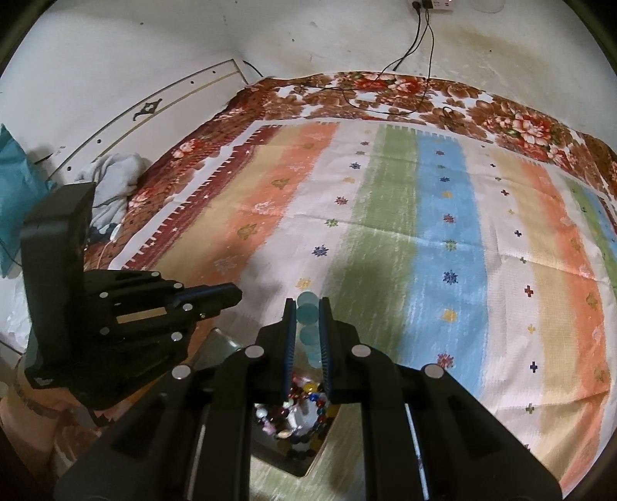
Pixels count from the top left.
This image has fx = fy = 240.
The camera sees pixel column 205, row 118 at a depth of 34 inches.
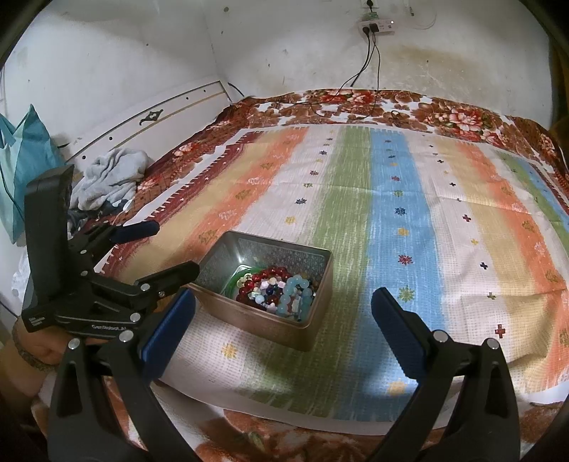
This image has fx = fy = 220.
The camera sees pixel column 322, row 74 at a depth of 38 inches.
